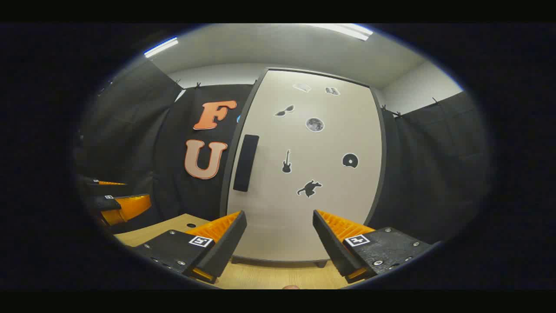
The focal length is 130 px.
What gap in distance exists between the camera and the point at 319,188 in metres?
0.285

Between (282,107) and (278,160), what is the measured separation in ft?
0.514

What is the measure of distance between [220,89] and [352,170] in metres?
1.029

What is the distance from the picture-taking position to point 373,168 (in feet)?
0.890

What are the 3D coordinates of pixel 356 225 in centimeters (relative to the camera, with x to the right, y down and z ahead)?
(7.4, 6.3, 9.4)

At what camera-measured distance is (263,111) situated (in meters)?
0.301

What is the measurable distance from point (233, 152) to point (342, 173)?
0.260 meters

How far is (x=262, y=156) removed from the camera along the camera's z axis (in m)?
0.293

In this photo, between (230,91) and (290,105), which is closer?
(290,105)

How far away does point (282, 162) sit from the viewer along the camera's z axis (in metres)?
0.291

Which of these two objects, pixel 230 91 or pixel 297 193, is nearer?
pixel 297 193

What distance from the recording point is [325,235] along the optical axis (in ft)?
0.330

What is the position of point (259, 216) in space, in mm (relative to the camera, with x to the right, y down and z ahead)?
(-43, 131, 284)

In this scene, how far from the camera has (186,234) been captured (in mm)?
69

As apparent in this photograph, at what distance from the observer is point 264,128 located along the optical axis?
298mm

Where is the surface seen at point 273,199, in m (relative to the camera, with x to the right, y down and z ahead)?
(-0.010, 0.082, 0.287)

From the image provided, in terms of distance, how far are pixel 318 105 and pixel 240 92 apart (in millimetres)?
808

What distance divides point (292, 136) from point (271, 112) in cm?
8.9

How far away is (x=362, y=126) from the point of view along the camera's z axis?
283 mm

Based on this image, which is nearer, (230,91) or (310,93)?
(310,93)

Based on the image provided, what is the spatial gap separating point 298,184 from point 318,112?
0.681ft
